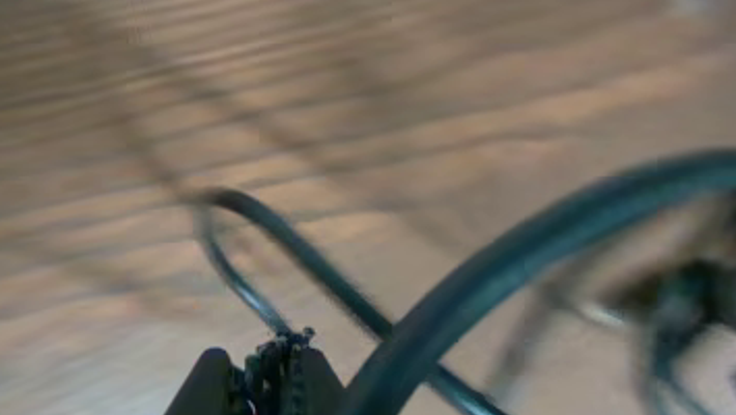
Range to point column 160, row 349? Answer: Approx. 24.3 centimeters
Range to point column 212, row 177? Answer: Approx. 26.0 centimeters
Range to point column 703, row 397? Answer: Approx. 34.8 centimeters
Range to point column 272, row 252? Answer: Approx. 26.7 centimeters
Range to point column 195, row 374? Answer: Approx. 8.3 centimeters
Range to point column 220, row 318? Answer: Approx. 25.4 centimeters
